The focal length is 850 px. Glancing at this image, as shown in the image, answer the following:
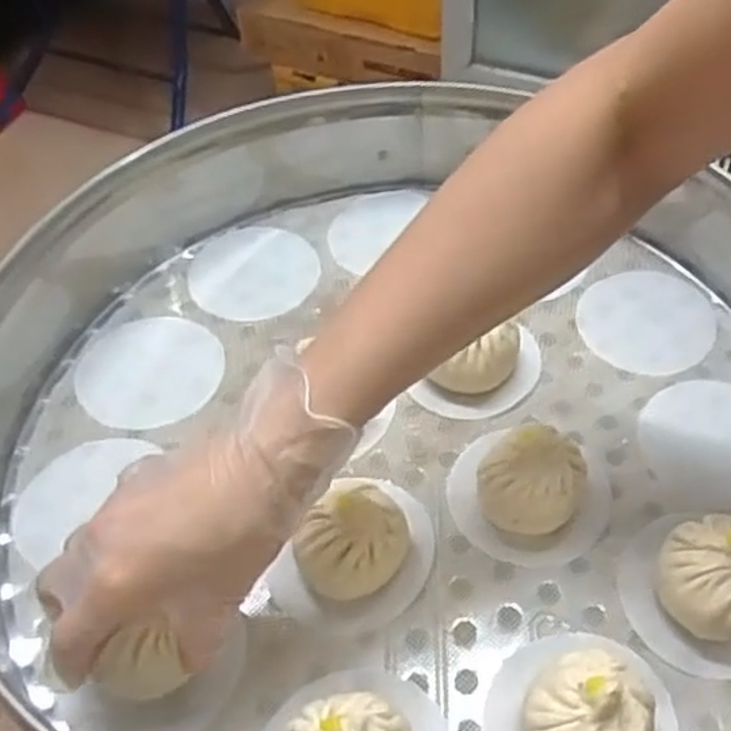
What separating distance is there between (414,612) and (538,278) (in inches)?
8.20

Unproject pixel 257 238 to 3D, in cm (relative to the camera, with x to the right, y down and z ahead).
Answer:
(-8.2, -9.8, 66.8)

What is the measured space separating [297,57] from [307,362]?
4.277ft

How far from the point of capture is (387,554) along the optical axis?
1.507ft

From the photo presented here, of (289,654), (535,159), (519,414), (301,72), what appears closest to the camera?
(535,159)

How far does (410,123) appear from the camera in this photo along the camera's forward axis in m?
0.649

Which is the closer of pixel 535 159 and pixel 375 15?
pixel 535 159

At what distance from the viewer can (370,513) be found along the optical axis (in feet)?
1.468

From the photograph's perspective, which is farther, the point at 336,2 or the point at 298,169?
the point at 336,2

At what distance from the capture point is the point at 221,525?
1.203 feet

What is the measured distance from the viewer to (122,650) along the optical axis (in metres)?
0.407

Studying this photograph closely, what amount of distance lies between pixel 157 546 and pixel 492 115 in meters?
0.419

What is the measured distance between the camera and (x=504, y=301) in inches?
14.50

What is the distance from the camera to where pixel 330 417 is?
0.358 meters

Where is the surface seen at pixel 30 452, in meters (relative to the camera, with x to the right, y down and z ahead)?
(-0.212, 0.056, 0.566)

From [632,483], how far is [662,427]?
0.157ft

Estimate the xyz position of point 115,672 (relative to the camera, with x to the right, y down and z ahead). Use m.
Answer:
(-0.116, 0.144, 0.412)

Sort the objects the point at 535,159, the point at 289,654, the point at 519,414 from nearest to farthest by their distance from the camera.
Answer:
the point at 535,159
the point at 289,654
the point at 519,414

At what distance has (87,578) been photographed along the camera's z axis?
0.374m

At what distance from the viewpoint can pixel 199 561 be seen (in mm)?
371

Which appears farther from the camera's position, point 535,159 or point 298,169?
point 298,169

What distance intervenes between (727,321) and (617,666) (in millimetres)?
291

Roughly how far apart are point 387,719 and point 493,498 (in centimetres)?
13.6
